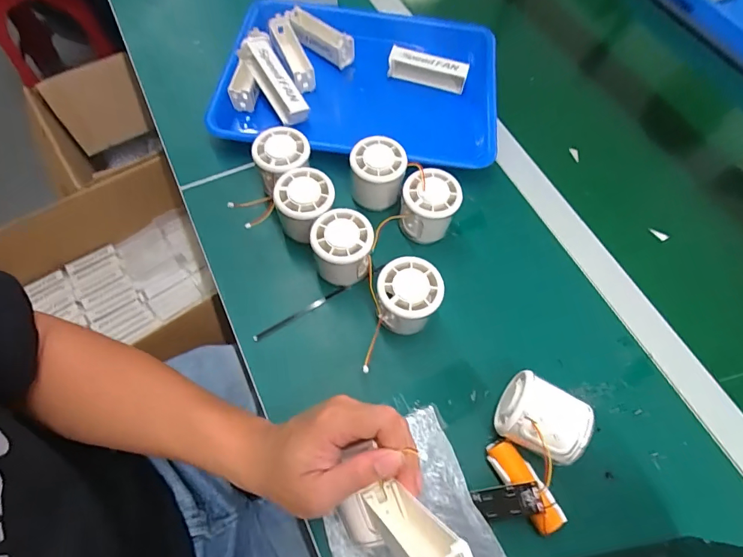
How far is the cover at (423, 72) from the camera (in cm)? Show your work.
Opposite edges: (388, 60), (466, 80)
Actual size ≈ 10.4 cm
Size in the image = √((466 - 388)² + (80 - 60)²) = 81 px
Focal length ≈ 410 px
Distance = focal length · actual size / size in the image = 410 · 10.4 / 81 = 52.6 cm
